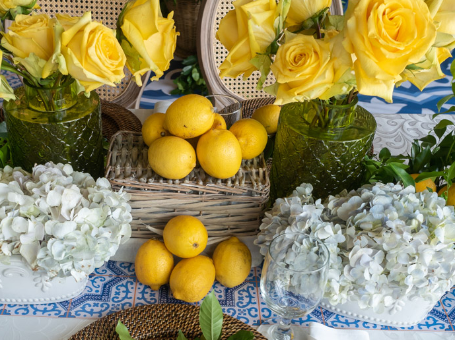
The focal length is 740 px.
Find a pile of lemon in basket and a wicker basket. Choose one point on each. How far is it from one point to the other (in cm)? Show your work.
Pile of lemon in basket: at (203, 138), depth ≈ 103.6 cm
Wicker basket: at (187, 192), depth ≈ 105.1 cm
Offset in the image plane ≈ 7.7 cm
Depth offset = 105.1 - 103.6 = 1.5 cm
Straight-line distance = √(offset in the image plane² + depth offset²) = √(7.7² + 1.5²) = 7.8 cm
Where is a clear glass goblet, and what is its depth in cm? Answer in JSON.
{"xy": [293, 283], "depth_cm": 96.0}
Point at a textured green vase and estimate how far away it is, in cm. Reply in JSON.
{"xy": [320, 147], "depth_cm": 102.0}
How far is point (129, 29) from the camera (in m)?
0.943
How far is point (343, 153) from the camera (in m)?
1.029
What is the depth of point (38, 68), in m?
0.936
